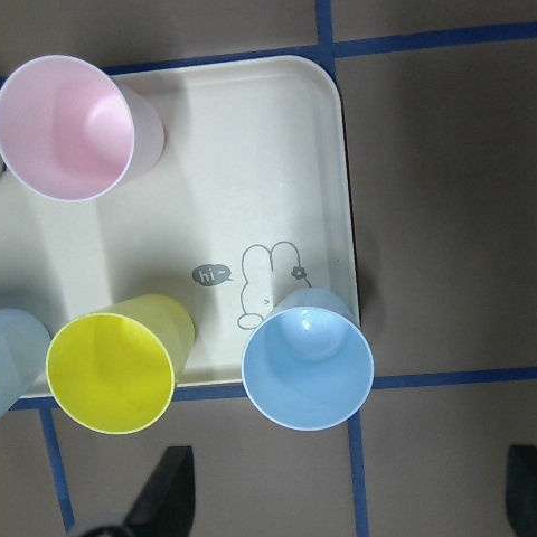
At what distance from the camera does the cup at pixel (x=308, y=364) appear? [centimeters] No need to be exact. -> 38
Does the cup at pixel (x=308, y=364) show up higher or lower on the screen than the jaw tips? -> higher
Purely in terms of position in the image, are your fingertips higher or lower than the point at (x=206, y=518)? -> higher
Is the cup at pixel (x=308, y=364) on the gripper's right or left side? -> left
